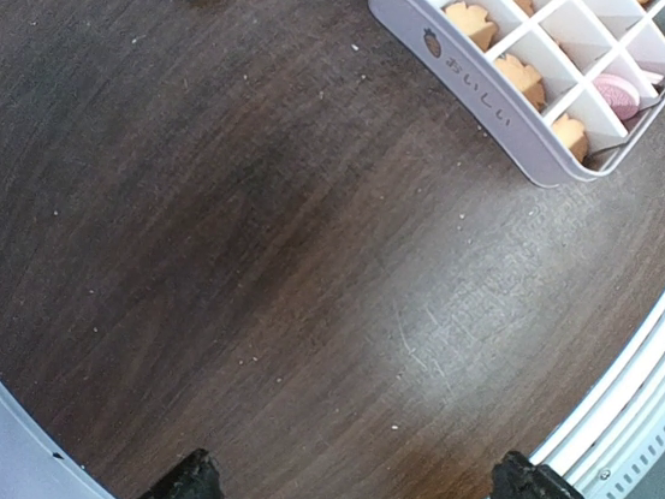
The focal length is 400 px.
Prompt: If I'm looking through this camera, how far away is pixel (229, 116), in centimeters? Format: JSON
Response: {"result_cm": 23.8}

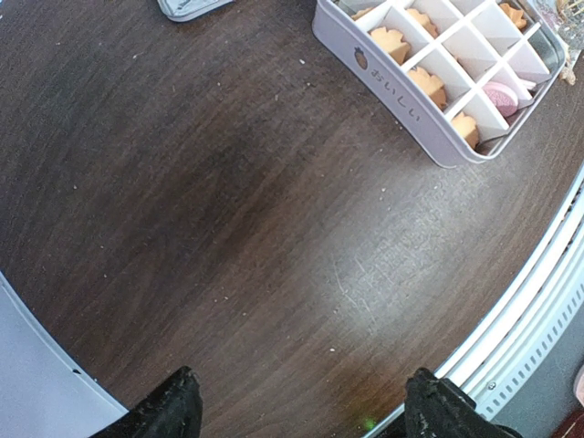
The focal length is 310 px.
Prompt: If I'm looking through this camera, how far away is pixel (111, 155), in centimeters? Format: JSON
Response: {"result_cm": 22.8}

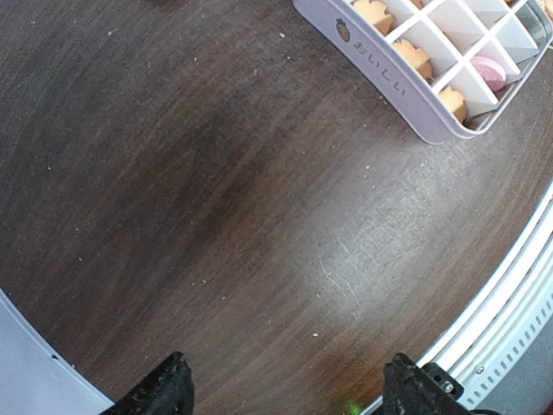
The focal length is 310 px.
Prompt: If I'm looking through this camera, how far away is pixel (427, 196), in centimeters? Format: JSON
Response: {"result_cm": 23.2}

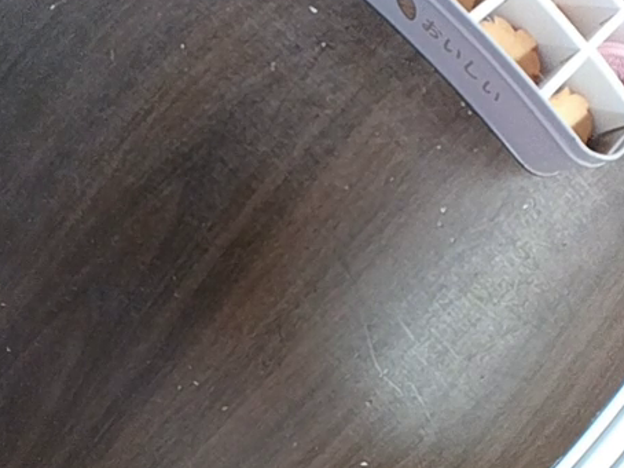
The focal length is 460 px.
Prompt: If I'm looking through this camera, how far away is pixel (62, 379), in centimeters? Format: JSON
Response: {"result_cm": 22.2}

